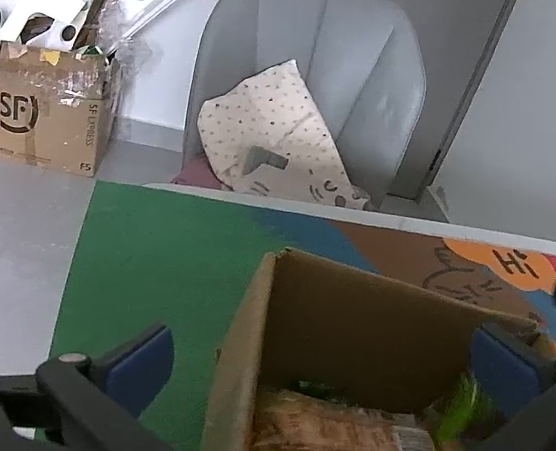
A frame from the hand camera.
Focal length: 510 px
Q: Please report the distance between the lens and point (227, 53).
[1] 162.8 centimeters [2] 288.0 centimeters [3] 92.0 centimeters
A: 3
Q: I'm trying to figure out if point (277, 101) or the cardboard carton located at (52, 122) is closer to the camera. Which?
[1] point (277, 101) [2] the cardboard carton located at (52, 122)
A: 1
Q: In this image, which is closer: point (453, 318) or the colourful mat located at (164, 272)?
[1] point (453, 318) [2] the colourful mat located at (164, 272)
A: 1
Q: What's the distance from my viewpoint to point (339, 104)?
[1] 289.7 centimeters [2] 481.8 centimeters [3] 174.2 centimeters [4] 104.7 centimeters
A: 4
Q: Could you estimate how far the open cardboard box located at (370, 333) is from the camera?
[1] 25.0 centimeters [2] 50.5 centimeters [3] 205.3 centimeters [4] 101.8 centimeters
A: 1
